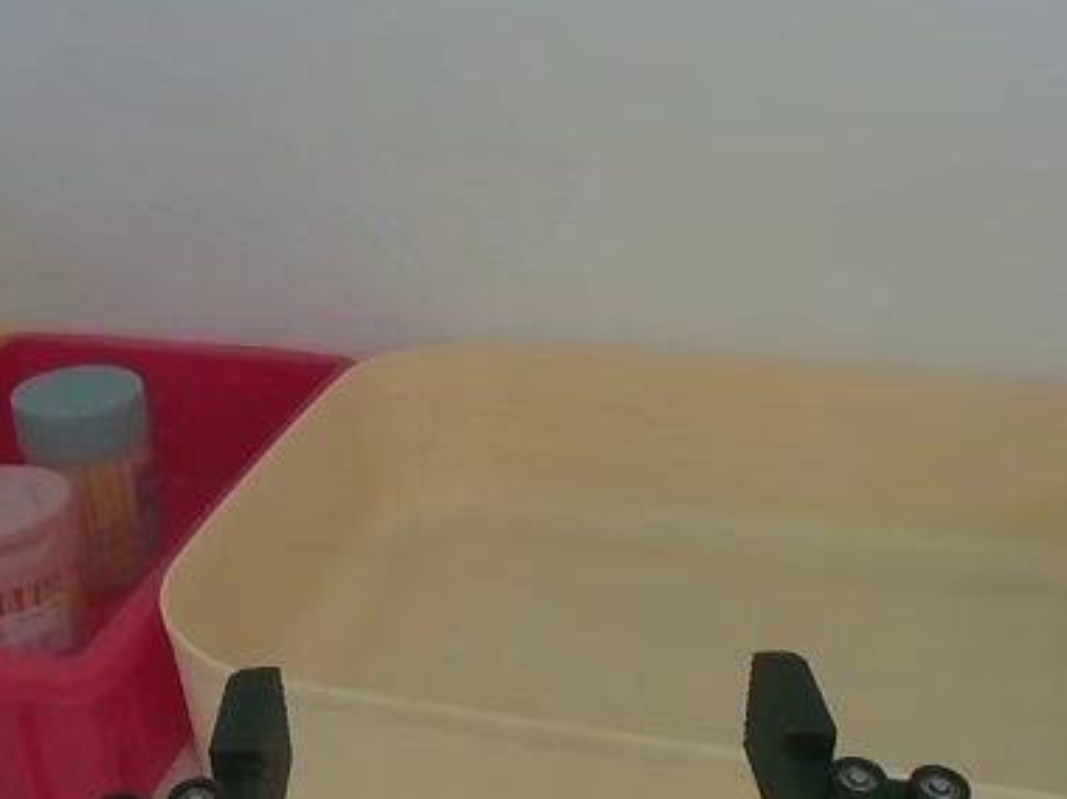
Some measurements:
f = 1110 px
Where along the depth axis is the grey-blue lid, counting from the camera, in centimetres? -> ~41.0 cm.
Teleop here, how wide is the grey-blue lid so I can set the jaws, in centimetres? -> ~4.8 cm.
